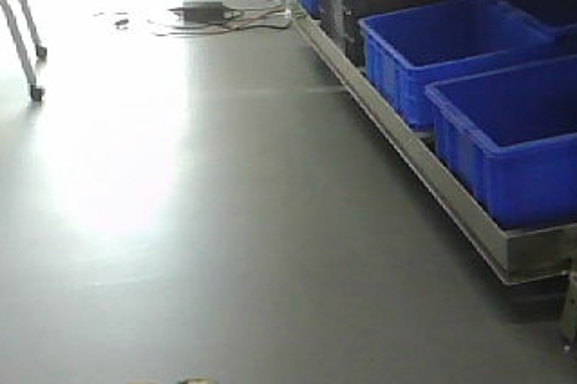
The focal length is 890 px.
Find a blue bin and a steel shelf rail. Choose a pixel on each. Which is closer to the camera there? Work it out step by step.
Blue bin: pixel (420, 46), depth ≈ 230.9 cm
Steel shelf rail: pixel (520, 254), depth ≈ 162.1 cm
Compare the depths: 162.1 < 230.9
Closer to the camera: steel shelf rail
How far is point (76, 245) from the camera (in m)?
2.082
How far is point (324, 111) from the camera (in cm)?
275.1
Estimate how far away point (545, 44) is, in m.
1.972
